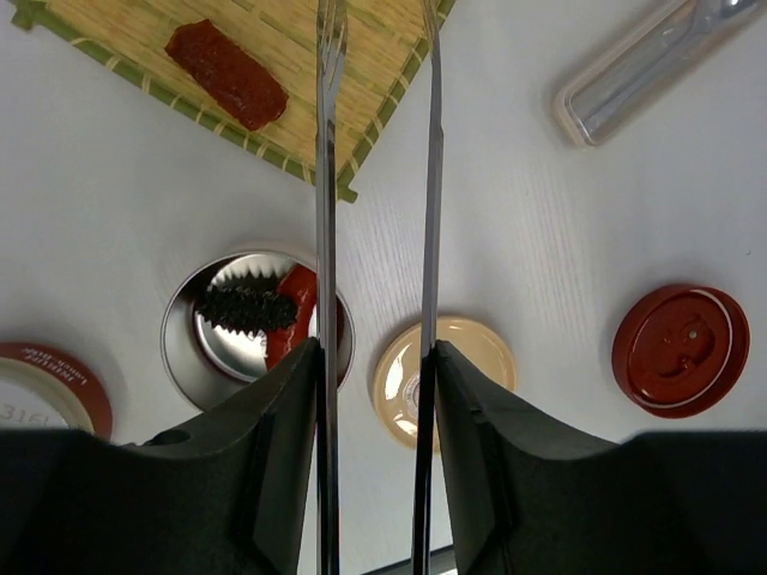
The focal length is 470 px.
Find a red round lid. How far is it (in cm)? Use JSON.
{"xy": [680, 347], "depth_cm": 39.7}
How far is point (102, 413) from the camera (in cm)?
31.7
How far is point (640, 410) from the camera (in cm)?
41.1
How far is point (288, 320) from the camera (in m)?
0.303
